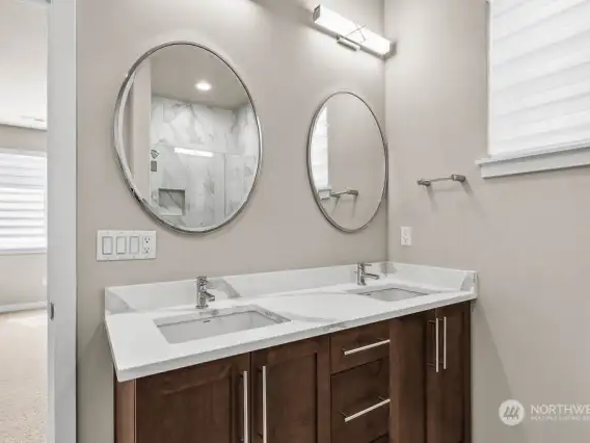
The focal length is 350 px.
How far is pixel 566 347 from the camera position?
1473mm

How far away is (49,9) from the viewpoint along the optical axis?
1.25m

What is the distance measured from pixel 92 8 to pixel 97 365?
51.1 inches

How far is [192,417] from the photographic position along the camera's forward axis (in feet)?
3.15

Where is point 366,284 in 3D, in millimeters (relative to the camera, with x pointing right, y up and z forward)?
(400, -353, 1982)

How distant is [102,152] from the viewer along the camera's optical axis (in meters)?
1.32

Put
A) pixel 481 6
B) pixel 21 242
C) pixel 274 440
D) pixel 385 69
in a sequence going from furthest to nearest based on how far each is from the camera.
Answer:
pixel 21 242, pixel 385 69, pixel 481 6, pixel 274 440

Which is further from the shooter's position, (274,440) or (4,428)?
(4,428)

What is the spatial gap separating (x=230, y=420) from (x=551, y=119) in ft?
5.66

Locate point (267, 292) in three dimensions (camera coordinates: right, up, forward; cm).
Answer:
(-13, -34, 169)

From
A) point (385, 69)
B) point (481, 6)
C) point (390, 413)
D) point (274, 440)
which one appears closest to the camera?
point (274, 440)

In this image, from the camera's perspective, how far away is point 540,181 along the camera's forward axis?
1550 millimetres

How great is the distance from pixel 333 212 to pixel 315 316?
82 cm

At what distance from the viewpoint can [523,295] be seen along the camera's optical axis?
1.61 metres

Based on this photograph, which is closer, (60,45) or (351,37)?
(60,45)

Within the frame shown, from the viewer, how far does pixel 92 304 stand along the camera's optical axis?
50.2 inches

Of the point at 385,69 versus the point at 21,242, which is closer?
the point at 385,69

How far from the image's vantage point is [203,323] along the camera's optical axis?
4.47 ft

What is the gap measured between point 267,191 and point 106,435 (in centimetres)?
116

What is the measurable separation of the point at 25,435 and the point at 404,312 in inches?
85.7

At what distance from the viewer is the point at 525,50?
1.61 meters

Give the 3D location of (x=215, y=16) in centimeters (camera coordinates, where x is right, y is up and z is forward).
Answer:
(-36, 92, 158)

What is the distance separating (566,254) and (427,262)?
2.20 feet
